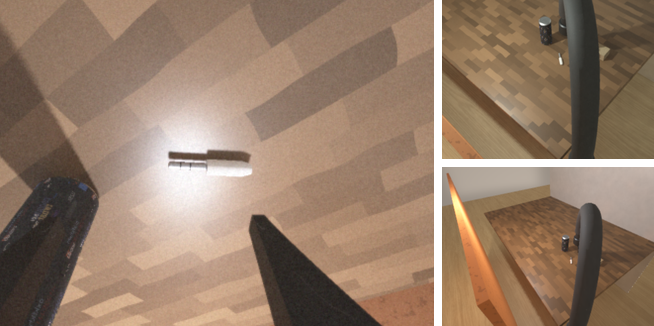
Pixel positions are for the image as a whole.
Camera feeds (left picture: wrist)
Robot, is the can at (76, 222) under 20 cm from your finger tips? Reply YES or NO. YES
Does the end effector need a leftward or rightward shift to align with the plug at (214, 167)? right
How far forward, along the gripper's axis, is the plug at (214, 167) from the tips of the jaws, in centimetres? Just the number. 7.8
